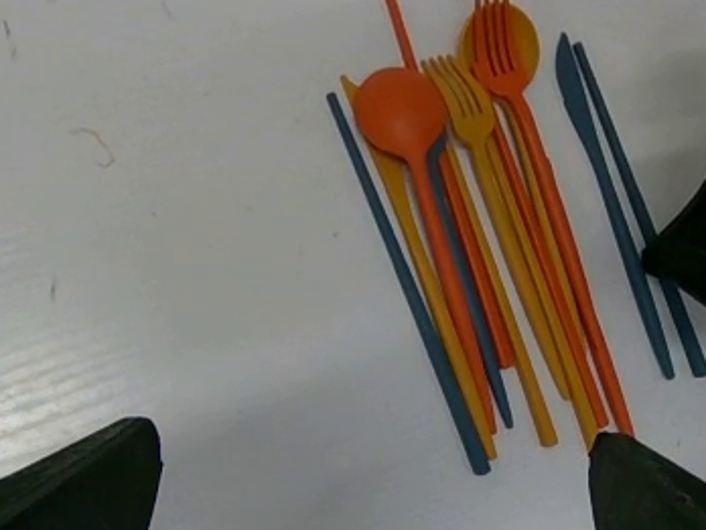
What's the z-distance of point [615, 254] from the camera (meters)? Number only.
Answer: 0.407
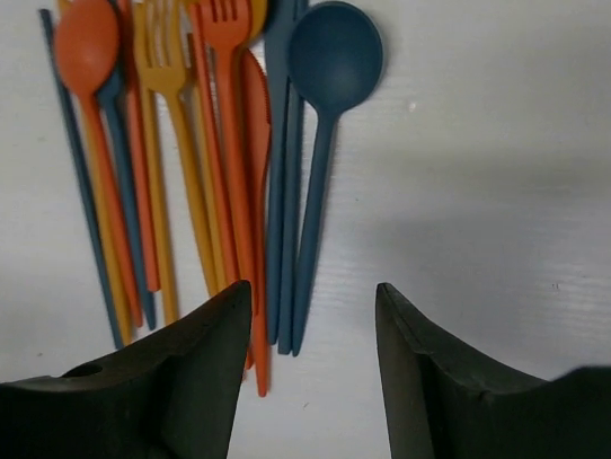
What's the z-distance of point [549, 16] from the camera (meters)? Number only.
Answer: 0.169
